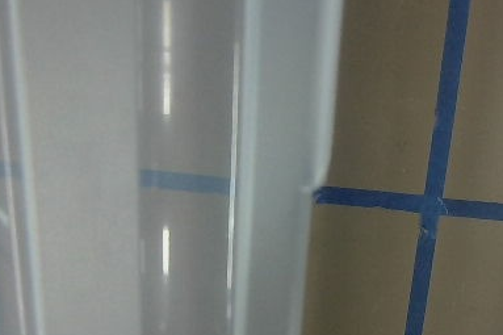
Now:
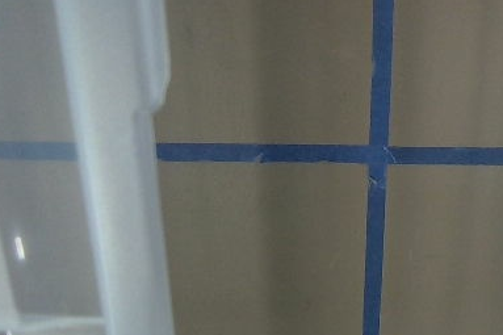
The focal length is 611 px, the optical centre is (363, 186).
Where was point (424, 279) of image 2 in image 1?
[465, 331]
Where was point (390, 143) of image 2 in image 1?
[445, 195]
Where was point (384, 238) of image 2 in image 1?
[429, 287]
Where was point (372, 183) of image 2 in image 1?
[423, 232]
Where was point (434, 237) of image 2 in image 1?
[478, 290]
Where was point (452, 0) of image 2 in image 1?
out of view
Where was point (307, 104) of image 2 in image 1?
[368, 151]
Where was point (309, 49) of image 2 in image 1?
[375, 98]
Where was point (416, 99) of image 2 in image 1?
[475, 154]
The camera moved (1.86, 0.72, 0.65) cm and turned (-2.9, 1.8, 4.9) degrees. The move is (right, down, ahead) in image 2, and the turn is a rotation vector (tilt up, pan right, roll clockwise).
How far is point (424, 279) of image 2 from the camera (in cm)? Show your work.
In image 1: (465, 331)
Lens distortion: small
With the camera's turn undone = (465, 331) rotated by (2.9, -1.8, -4.9) degrees = (455, 290)
Parallax in x = 455 - 424 = 31 px
Pixels from centre = 455 - 363 = 92 px
Depth = (focal length * move right - pixels from centre * move ahead) / parallax = (611 * 1.86 - 92 * 0.65) / 31 = (1136.46 - 59.8) / 31 = 1076.66 / 31 = 34.7 cm
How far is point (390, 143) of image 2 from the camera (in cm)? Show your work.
In image 1: (445, 195)
Lens distortion: small
With the camera's turn undone = (445, 195) rotated by (2.9, -1.8, -4.9) degrees = (425, 158)
Parallax in x = 425 - 390 = 35 px
Pixels from centre = 425 - 363 = 62 px
Depth = (focal length * move right - pixels from centre * move ahead) / parallax = (611 * 1.86 - 62 * 0.65) / 35 = (1136.46 - 40.3) / 35 = 1096.16 / 35 = 31.3 cm
